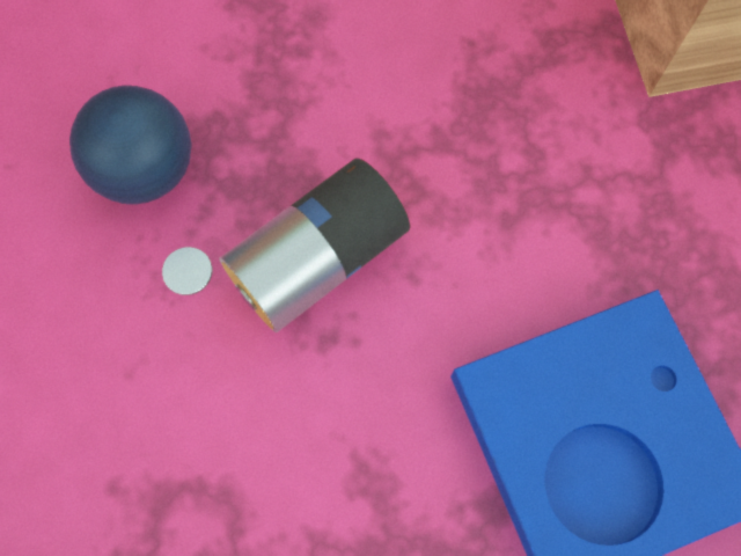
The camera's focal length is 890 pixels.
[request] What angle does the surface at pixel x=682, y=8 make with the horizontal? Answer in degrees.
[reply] 90°
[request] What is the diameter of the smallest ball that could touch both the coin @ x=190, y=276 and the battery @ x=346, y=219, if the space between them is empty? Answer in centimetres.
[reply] 0.9 cm
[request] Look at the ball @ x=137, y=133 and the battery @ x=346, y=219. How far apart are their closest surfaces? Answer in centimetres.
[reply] 3.3 cm
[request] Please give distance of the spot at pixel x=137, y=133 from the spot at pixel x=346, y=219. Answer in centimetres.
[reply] 7.7 cm
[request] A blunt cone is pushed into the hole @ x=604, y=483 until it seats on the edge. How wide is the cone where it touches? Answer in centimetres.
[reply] 4.0 cm
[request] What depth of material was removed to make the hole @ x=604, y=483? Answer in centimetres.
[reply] 0.6 cm
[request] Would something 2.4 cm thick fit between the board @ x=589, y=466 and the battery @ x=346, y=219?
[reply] yes
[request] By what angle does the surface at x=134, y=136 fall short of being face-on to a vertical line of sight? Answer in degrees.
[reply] 24°
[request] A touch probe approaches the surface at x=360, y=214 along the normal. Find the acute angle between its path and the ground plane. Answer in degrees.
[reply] 69°
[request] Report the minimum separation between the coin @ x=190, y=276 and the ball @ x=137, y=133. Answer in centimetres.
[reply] 2.0 cm
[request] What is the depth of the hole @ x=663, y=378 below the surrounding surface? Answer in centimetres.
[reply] 0.3 cm
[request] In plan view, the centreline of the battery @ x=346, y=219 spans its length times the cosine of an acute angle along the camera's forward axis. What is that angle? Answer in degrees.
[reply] 49°
